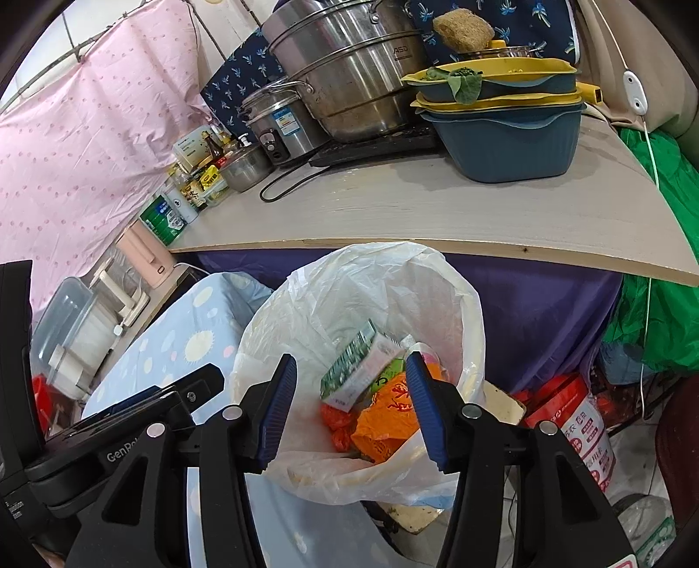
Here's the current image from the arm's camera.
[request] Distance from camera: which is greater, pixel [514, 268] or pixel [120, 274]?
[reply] Pixel [120, 274], I'd say.
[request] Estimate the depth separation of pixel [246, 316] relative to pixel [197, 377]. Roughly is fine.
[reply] My estimate is 33 centimetres.
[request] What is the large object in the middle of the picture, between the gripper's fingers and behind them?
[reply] It is an open white plastic bag with some packaging inside.
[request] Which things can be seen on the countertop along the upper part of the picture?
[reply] There are stacked metal steamer pots, a cooker, a metal pot, blue-grey and yellow basins, and assorted bottles and packets.
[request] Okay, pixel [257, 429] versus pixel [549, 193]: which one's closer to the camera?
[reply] The closer one is pixel [257, 429].
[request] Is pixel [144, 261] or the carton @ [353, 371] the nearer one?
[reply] The carton @ [353, 371] is nearer.
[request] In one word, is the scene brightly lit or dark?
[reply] Bright
